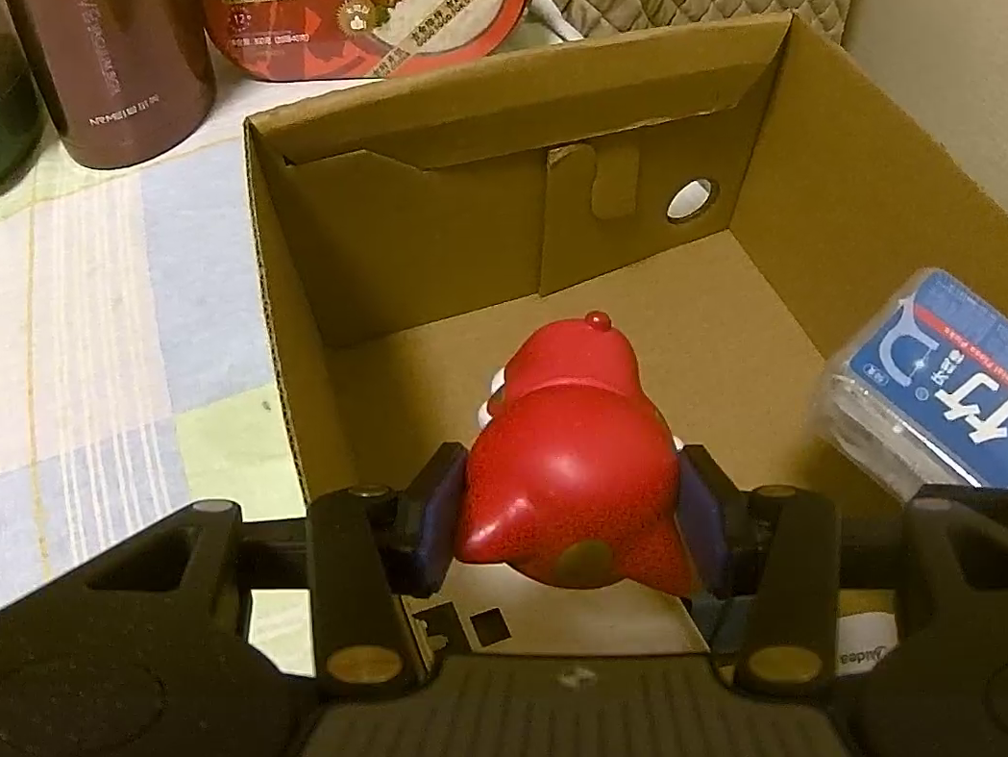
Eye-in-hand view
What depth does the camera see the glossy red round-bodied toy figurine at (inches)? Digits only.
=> 5.1
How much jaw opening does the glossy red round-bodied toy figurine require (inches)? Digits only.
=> 1.6
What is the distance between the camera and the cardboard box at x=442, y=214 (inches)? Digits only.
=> 10.4
